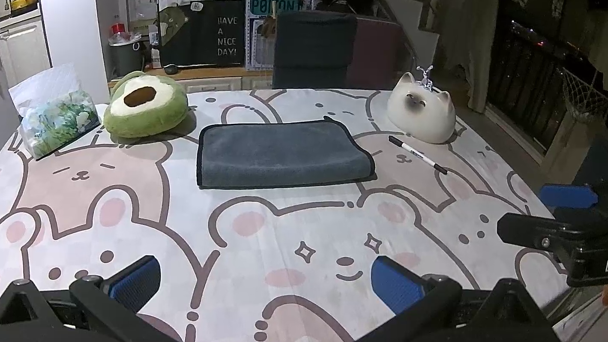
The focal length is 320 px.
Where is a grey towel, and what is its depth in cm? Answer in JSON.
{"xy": [310, 152], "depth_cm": 56.5}
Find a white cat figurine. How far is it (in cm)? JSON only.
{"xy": [422, 112], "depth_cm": 62.2}
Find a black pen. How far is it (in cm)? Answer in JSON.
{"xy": [396, 141], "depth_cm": 63.3}
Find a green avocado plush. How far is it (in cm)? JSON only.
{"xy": [148, 104], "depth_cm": 55.7}
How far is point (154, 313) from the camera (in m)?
0.336
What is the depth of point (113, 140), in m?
0.598
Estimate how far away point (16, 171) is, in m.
0.508
